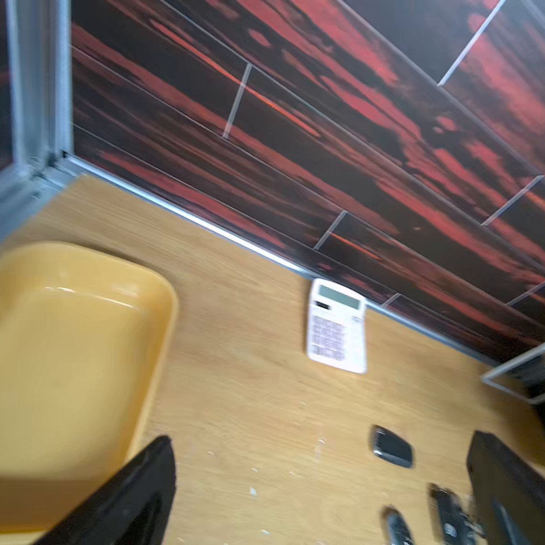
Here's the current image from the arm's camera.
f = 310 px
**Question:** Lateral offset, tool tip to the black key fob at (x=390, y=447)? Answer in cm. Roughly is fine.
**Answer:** The horizontal offset in the image from the tool tip to the black key fob at (x=390, y=447) is 11cm right.

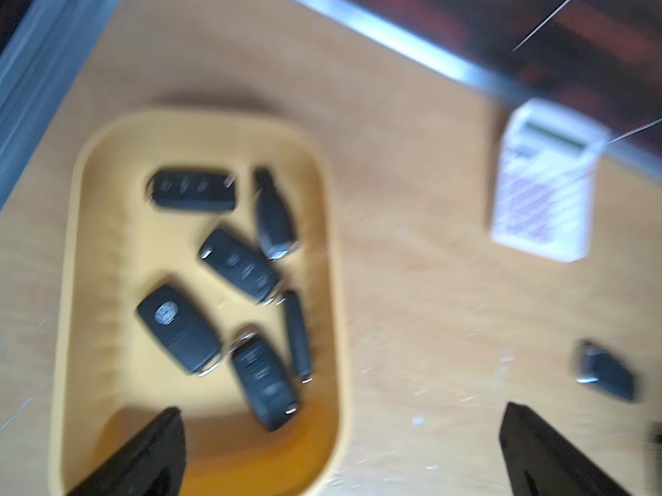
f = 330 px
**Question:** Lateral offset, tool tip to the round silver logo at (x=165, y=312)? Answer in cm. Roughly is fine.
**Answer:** The horizontal offset in the image from the tool tip to the round silver logo at (x=165, y=312) is 13cm left.

